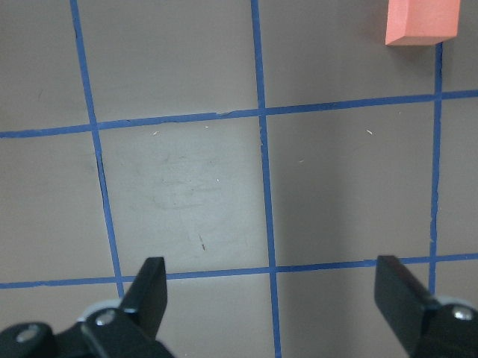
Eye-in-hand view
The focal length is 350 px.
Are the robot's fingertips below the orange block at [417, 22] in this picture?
Yes
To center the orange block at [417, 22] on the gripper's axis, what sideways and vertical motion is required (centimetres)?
Right by 18.1 cm, up by 16.5 cm
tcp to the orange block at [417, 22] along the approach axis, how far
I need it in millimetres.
Around 287 mm
